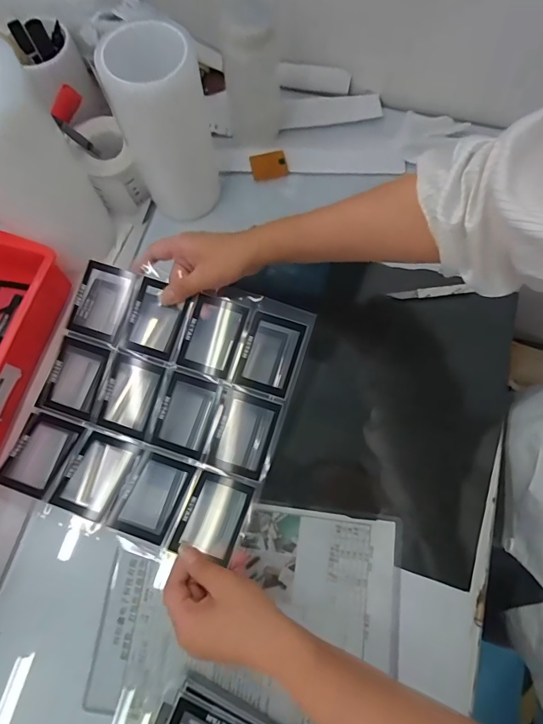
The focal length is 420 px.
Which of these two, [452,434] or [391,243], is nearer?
[391,243]

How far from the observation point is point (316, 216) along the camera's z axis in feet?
1.368

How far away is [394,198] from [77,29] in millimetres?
478

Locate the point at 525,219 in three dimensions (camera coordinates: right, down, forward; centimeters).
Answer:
(16.1, -9.1, 26.7)

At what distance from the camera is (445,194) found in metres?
0.341

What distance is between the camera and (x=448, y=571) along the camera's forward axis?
0.548m

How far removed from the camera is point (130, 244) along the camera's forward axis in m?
0.636

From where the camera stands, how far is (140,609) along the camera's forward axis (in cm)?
44.3

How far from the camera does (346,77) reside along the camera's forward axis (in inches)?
23.88

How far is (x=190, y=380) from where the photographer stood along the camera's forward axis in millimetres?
467

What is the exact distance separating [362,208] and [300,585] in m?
0.389

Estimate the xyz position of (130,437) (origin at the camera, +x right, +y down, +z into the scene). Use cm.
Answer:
(-15.8, 8.5, 47.2)

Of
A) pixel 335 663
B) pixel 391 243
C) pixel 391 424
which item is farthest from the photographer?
pixel 391 424

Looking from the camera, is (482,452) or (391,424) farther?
(391,424)

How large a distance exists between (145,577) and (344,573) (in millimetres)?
215

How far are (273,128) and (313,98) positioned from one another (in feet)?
0.266

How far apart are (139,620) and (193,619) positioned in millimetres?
132

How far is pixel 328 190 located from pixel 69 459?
0.487 metres

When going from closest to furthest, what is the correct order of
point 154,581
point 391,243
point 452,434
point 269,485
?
point 391,243 < point 154,581 < point 452,434 < point 269,485

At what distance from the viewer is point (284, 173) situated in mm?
595

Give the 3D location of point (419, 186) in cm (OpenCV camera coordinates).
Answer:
(12.7, -15.1, 36.0)

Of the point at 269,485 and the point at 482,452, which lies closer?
the point at 482,452

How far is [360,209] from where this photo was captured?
39.7cm
